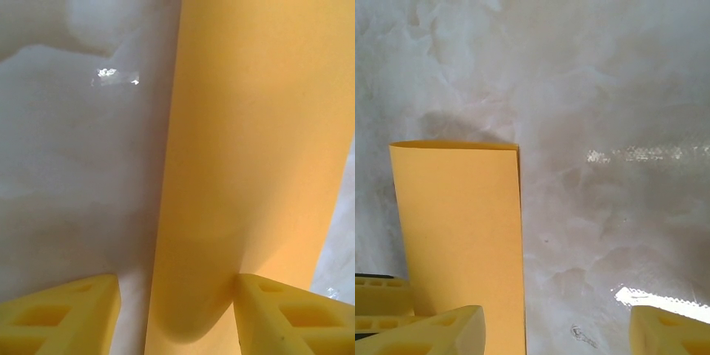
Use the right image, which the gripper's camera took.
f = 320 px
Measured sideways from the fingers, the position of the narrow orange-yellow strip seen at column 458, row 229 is 50 millimeters to the left.
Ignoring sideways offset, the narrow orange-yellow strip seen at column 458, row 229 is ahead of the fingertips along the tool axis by 72 millimeters.
